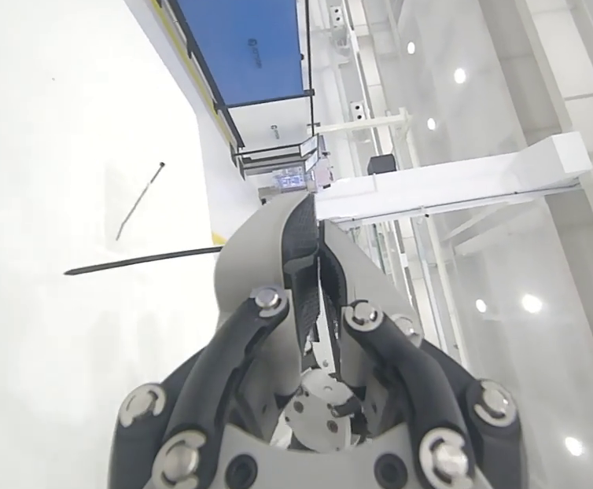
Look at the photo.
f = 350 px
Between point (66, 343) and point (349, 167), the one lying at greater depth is point (349, 167).
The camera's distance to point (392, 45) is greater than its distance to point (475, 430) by 4.47m.
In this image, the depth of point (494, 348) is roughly 3.94m.
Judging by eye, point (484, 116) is 3.41m from the camera.
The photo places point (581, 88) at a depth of 2.62m.
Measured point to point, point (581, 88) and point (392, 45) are 2.64m apart.
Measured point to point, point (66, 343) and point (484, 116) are 4.03m apart.
